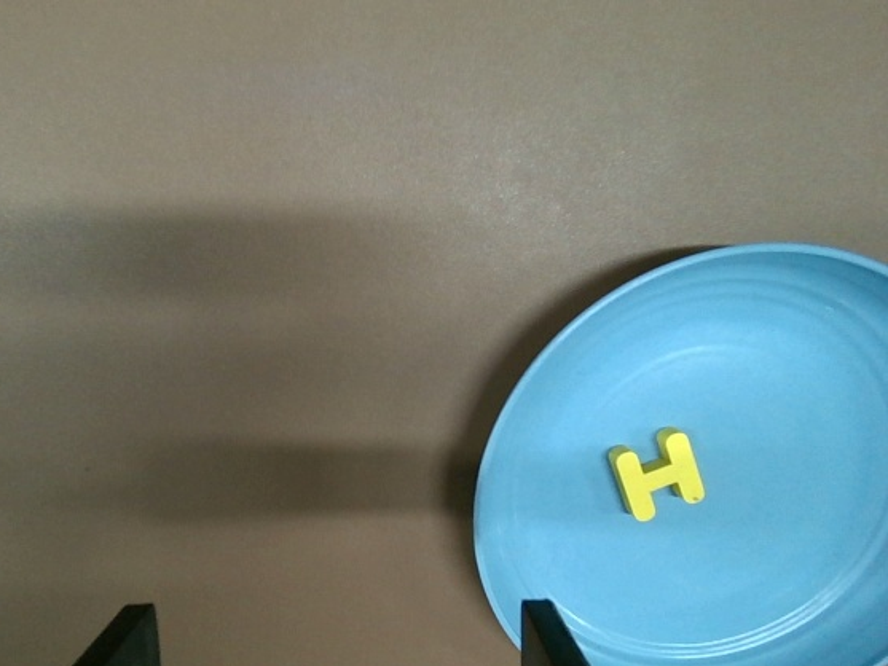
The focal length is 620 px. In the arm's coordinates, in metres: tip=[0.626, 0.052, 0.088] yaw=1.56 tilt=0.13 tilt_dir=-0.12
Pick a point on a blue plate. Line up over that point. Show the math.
Blue plate: at (745, 598)
Going straight down, the gripper lands at: (355, 476)
Gap right in the image ≈ 0.166 m
Gap up in the image ≈ -0.057 m
Image right, in the arm's axes = (cos(yaw), sin(yaw)) = (cos(1.56), sin(1.56)) = (0.011, 1.000)
Image up, in the arm's axes = (-sin(yaw), cos(yaw)) = (-1.000, 0.011)
Move = gap right × image right + gap up × image up = 0.166 × (0.011, 1.000) + (-0.057) × (-1.000, 0.011) = (0.059, 0.165) m
Target = tip + move = (0.626, 0.052) + (0.059, 0.165) = (0.685, 0.217) m
Distance to move = √(0.059² + 0.165²) = 0.175 m
Lined up to begin with (within 0.02 m)? 0.175 ≥ 0.02, so no
